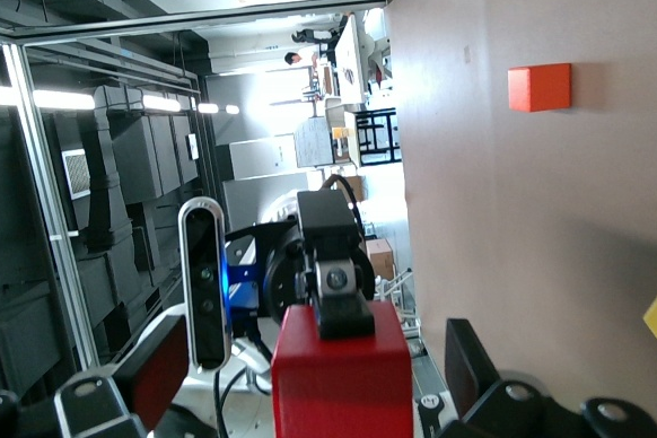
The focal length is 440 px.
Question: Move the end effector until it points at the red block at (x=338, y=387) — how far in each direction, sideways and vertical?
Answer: Pointing the fingers straight at the red block at (x=338, y=387) calls for a shift of 0.3 inches to the right and 0.6 inches down.

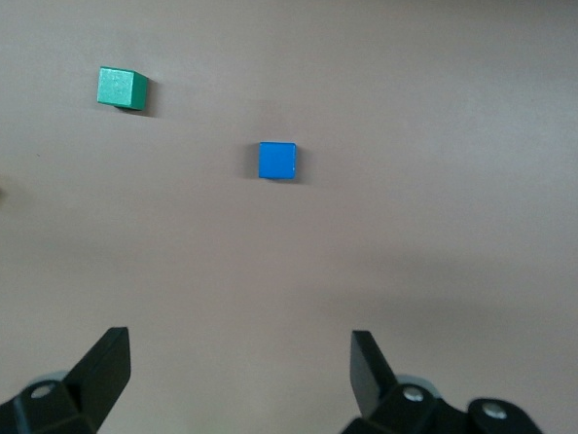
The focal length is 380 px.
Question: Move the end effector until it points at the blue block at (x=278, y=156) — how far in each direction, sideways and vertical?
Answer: Pointing the fingers straight at the blue block at (x=278, y=156) calls for a shift of 1.1 inches to the right and 3.2 inches up.

